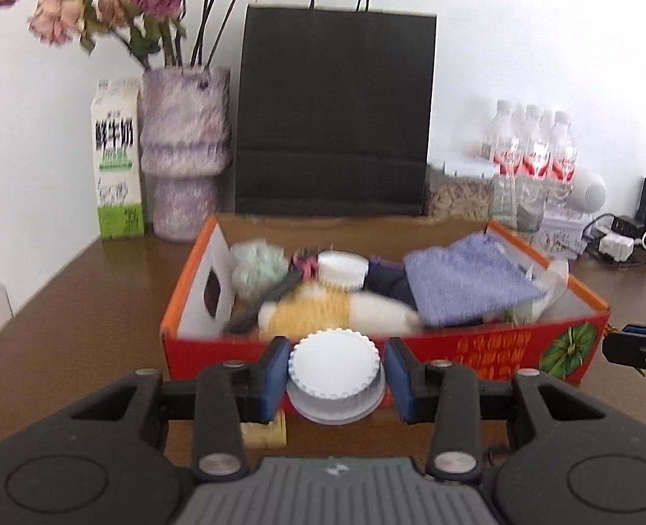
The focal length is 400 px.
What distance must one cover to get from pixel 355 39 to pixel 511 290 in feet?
1.21

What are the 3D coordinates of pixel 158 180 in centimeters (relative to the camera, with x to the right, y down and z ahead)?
(-23.2, -11.3, 52.4)

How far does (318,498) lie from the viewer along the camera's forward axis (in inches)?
2.05

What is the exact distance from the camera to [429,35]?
44.4cm

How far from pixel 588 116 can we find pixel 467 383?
75.8 cm

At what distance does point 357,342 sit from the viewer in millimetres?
142

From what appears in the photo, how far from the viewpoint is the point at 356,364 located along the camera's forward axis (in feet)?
0.45

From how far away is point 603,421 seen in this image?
6.1cm

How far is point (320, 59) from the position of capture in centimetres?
46.9

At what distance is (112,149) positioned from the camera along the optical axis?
501 millimetres

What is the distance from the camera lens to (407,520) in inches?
1.84

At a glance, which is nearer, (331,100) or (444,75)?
(331,100)

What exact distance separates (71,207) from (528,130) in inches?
31.92

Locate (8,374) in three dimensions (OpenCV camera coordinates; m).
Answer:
(-0.268, 0.098, 0.255)

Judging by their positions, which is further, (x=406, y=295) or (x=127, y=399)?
(x=406, y=295)

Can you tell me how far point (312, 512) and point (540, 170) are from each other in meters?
0.68

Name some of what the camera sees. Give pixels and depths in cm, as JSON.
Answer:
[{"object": "white jar", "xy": [340, 268], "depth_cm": 31.4}, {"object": "white ribbed cap", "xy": [333, 367], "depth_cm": 13.6}, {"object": "red box", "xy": [493, 349], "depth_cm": 24.8}, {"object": "vase", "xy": [184, 151], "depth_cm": 48.6}, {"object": "yellow plush toy", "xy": [310, 310], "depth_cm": 27.9}, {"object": "purple cloth", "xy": [466, 283], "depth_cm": 31.3}]

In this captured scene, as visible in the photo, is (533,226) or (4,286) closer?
(533,226)
